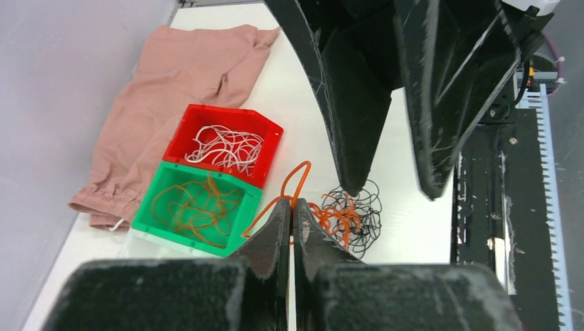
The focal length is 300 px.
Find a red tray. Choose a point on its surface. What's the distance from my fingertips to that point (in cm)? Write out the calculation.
Where the fingertips would meet: at (292, 203), depth ~ 14.9 cm
Red tray: at (242, 120), depth ~ 53.7 cm
Ahead = object depth - fingertip depth = 53.7 - 14.9 = 38.8 cm
Right of the fingertips ~ -9.6 cm
Down from the fingertips ~ -10.2 cm
Total distance = sqrt(ahead**2 + right**2 + down**2) = sqrt(38.8**2 + (-9.6)**2 + (-10.2)**2) = 41.3 cm
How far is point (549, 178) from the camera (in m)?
0.428
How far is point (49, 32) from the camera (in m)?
0.560
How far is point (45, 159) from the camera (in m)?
0.570
